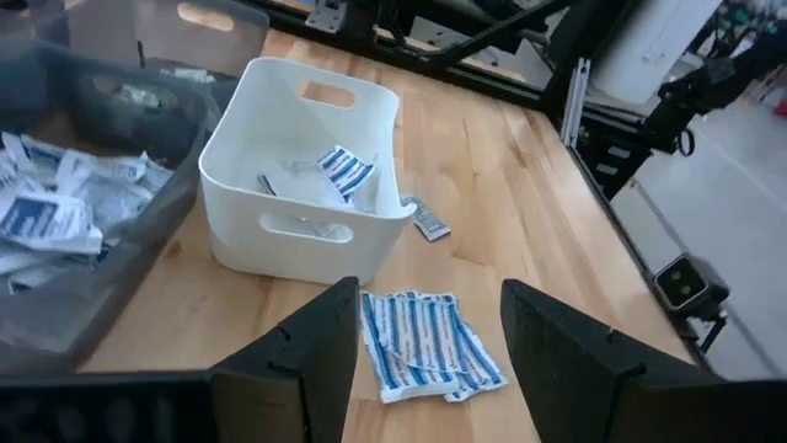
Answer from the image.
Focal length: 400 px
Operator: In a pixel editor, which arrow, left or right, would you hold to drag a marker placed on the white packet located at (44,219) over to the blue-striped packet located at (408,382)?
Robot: Right
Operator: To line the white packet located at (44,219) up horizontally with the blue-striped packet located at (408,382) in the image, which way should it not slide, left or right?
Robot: Left
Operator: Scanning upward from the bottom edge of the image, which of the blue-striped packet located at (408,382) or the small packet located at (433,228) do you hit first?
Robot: The blue-striped packet
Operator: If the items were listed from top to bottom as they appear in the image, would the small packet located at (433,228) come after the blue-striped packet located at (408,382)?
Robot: No
